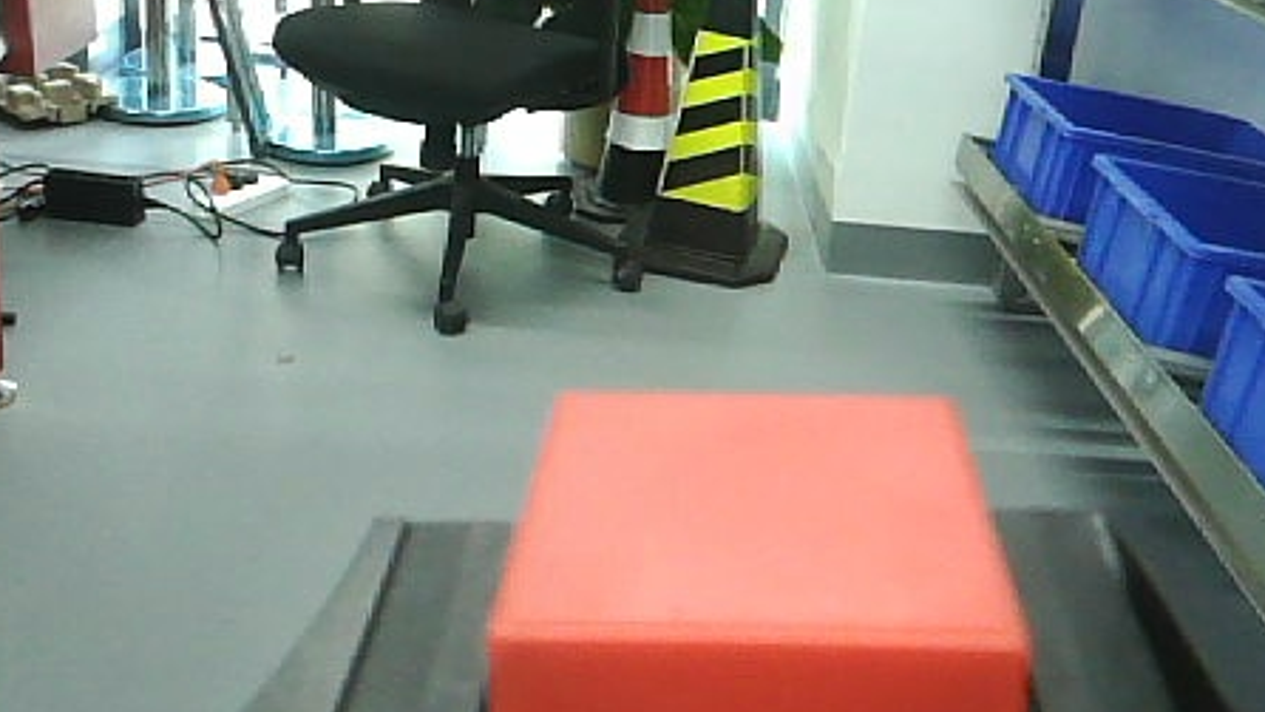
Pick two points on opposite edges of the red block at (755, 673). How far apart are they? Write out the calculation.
True size ~ 3.4 cm
Edges: (492, 673), (1028, 673)
Apparent size = 1028 - 492 = 536 px
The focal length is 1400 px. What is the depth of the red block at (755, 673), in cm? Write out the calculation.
Distance from the camera = focal length * true size / apparent size = 1400 * 3.4 / 536 = 8.9 cm
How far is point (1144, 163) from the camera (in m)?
2.069
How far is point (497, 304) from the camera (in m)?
2.598
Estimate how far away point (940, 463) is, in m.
0.102
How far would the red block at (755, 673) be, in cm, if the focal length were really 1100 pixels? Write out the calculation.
Distance from the camera = focal length * true size / apparent size = 1100 * 3.4 / 536 = 7.0 cm
